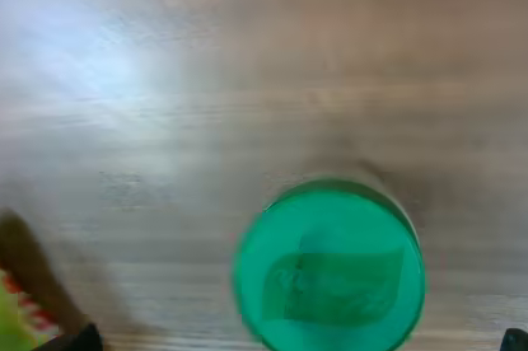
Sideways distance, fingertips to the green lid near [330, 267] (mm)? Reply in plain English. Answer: The lateral shift required before the jaws line up with the green lid near [330, 267] is 10 millimeters right.
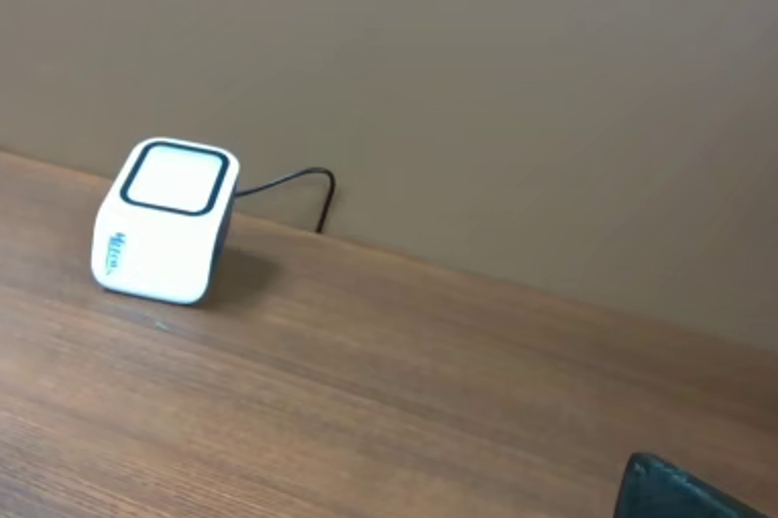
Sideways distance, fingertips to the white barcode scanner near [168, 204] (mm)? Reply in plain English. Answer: The lateral shift required before the jaws line up with the white barcode scanner near [168, 204] is 101 millimeters left.
